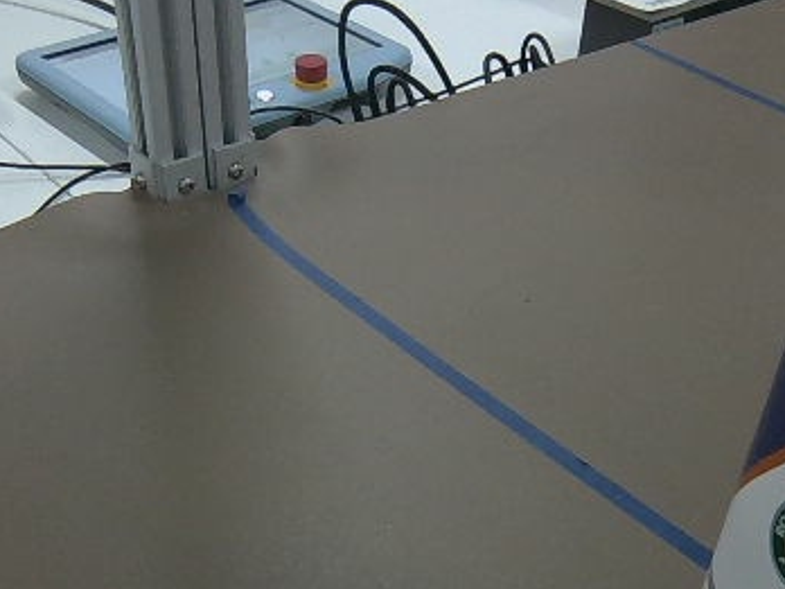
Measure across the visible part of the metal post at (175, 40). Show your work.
Actual size: about 6.4 cm
Opposite edges: (120, 45), (242, 35)
Apparent size = sqrt((242 - 120)^2 + (45 - 35)^2) = 122 px
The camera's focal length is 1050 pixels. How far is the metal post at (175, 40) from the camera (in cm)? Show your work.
Depth = focal length * actual size / apparent size = 1050 * 6.4 / 122 = 55.1 cm
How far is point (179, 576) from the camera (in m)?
0.391
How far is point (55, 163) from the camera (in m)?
0.830
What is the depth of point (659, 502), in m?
0.435
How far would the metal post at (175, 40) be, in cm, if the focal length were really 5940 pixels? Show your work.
Depth = focal length * actual size / apparent size = 5940 * 6.4 / 122 = 311.6 cm
